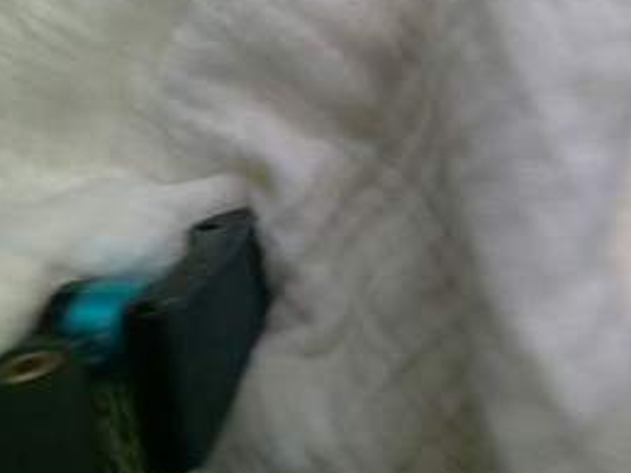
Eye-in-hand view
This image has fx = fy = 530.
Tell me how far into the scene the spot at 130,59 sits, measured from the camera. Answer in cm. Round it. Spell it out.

Twelve centimetres

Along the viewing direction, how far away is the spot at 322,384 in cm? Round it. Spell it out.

Ten centimetres

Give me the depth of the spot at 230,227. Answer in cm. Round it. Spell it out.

Ten centimetres

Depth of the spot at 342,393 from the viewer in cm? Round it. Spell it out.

Ten centimetres

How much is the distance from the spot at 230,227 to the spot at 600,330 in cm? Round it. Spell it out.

Six centimetres

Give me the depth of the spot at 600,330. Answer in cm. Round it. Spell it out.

Seven centimetres

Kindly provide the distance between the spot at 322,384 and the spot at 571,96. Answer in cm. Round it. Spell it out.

Seven centimetres

